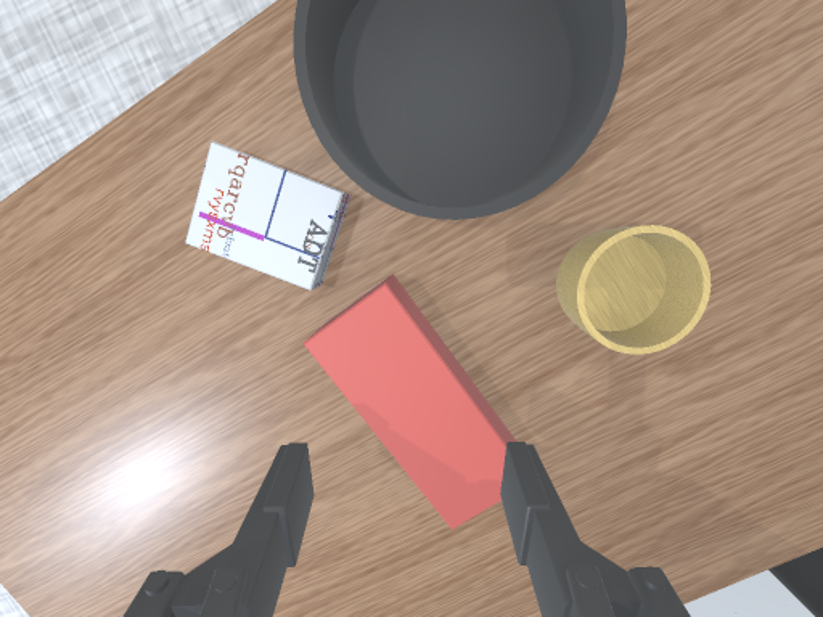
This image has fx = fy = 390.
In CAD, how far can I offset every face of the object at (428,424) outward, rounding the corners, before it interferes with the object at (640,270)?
About 54 mm
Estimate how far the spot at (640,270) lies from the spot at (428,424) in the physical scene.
About 118 mm
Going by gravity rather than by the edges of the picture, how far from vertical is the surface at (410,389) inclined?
About 90°
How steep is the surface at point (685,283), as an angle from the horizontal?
About 88°
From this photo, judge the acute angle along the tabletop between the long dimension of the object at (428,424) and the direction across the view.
About 54°
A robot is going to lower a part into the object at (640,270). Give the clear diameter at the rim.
About 46 mm
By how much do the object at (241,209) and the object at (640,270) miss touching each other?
About 102 mm
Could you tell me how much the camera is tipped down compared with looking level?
About 79°
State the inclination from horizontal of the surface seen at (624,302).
About 0°
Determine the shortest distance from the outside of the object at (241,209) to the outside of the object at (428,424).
About 16 mm
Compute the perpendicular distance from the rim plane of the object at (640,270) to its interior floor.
About 23 mm
